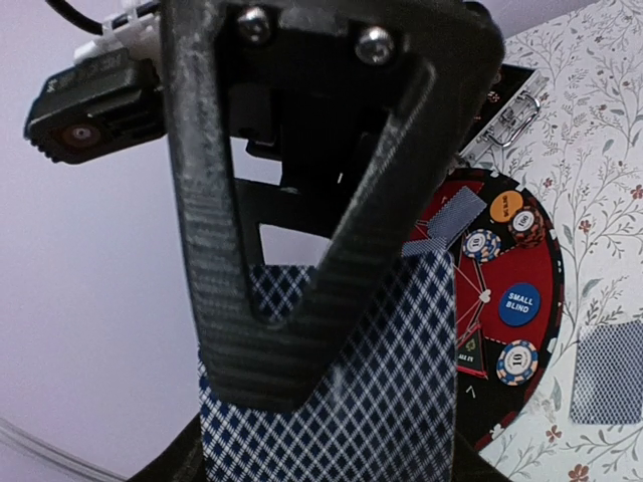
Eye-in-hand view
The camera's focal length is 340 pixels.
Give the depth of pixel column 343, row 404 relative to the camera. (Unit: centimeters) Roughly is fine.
6 cm.

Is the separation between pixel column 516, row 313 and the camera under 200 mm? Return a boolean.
False

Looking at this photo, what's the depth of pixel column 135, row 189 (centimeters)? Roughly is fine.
55 cm.

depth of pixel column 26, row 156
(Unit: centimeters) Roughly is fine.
44 cm.

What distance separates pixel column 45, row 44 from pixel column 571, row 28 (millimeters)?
995 mm.

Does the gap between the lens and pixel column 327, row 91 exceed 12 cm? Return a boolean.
False

